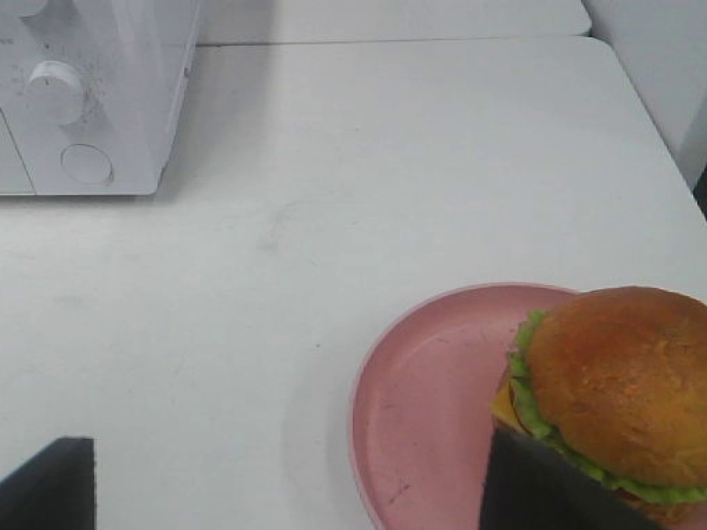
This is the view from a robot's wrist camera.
Is the burger beyond where the jaws end up after a 250 millimeters advance along their pointing direction?
=> No
Is the burger leftward or rightward of the gripper?
=> right
